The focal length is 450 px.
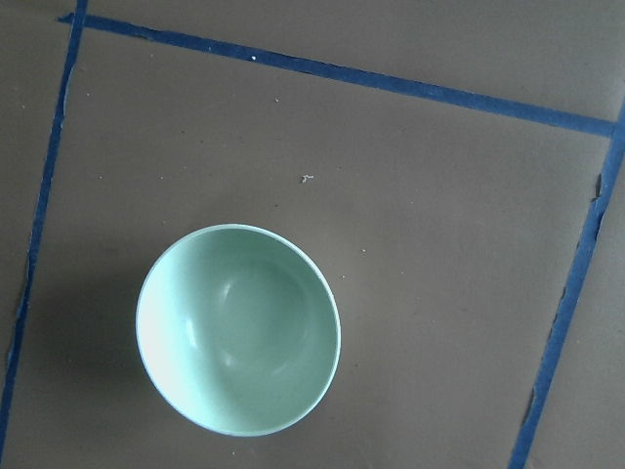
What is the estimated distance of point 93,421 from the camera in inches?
14.54

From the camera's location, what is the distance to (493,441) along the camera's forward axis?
31.2 centimetres

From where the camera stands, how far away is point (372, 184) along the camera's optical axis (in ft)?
1.037

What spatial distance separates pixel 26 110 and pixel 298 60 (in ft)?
0.748

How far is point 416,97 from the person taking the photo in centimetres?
30.6

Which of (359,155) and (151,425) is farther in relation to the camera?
(151,425)

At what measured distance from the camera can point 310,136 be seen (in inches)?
12.68

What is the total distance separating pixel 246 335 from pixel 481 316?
0.166 m

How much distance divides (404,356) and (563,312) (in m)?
0.109

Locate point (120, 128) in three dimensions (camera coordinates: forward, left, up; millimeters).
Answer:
(350, 150, 81)

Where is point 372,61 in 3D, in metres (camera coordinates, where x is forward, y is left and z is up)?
(0.310, -0.040, 0.118)

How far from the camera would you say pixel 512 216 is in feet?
0.985

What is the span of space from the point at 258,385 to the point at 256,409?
0.80 inches

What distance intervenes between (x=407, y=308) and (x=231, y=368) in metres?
0.134

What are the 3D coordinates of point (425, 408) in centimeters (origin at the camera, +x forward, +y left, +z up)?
(31.9, -7.9, -12.4)

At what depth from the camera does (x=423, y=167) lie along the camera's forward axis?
309mm

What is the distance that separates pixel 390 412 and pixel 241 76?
0.871 ft

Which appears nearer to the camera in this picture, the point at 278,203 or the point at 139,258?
the point at 278,203

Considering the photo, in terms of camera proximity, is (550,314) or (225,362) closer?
(550,314)

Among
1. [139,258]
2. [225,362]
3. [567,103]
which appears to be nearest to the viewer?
[567,103]

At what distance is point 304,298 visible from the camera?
0.320 m

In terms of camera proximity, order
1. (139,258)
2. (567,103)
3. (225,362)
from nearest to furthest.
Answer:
(567,103)
(225,362)
(139,258)

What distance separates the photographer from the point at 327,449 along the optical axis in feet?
1.100
